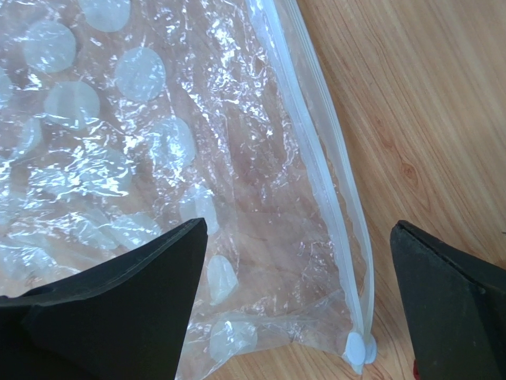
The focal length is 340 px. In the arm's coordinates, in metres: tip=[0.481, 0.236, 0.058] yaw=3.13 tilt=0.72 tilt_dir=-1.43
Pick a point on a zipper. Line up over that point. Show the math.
Zipper: pixel (324, 190)
Going straight down, the gripper lands at: (305, 208)
Offset right in the image ≈ 0.010 m
Offset up in the image ≈ 0.010 m
Image right, in the arm's axes = (cos(yaw), sin(yaw)) = (cos(3.13), sin(3.13)) = (-1.000, 0.012)
Image up, in the arm's axes = (-sin(yaw), cos(yaw)) = (-0.012, -1.000)
Move = offset right · image right + offset up · image up = 0.010 · (-1.000, 0.012) + 0.010 · (-0.012, -1.000) = (-0.010, -0.010) m
New position = tip + move = (0.481, 0.236) + (-0.010, -0.010) = (0.471, 0.226) m
Distance to move = √((-0.010)² + (-0.010)²) = 0.014 m
Lined up to begin with (within 0.02 m)? 0.014 < 0.02, so yes
